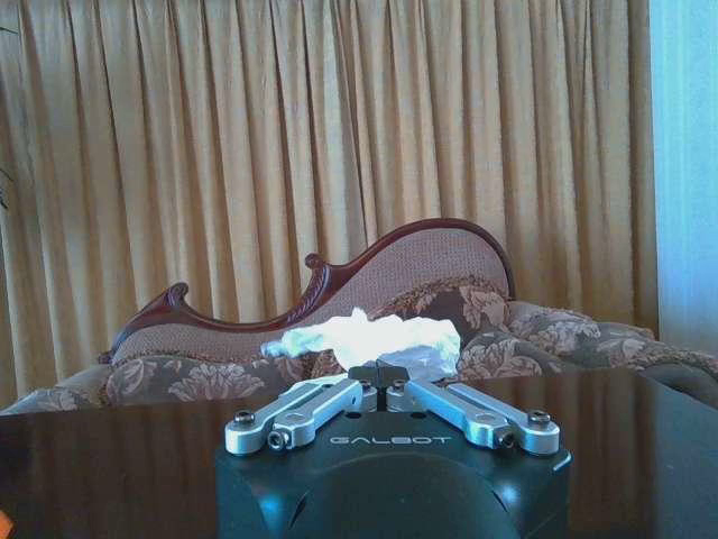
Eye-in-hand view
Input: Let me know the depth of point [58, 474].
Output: Approx. 16.8 in
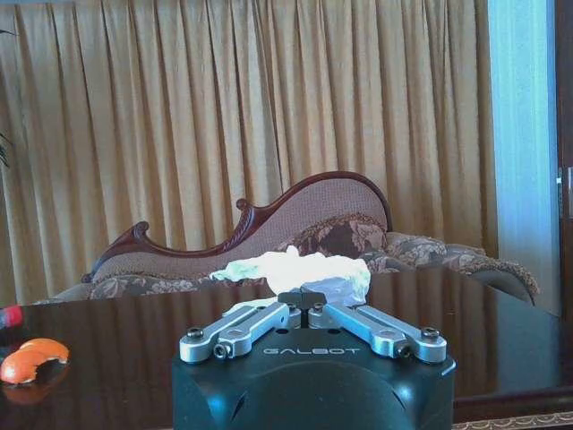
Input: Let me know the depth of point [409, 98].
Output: Approx. 96.7 in
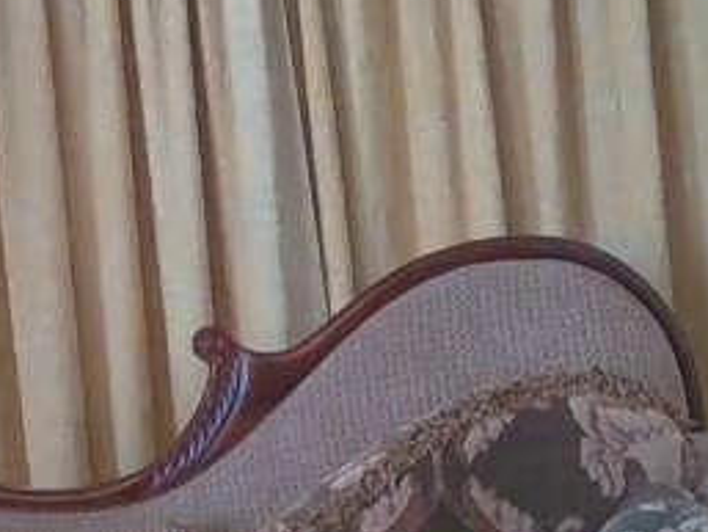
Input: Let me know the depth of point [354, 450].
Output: Approx. 70.6 in
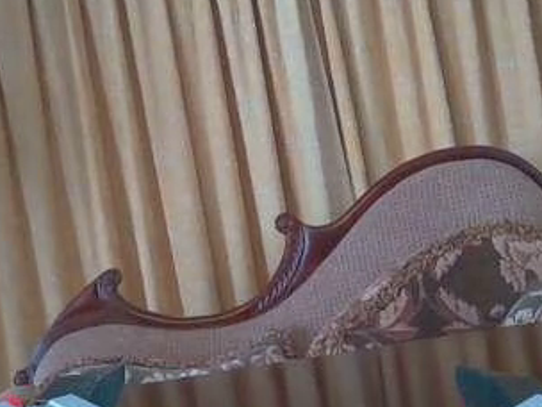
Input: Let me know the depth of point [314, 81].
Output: Approx. 100.9 in
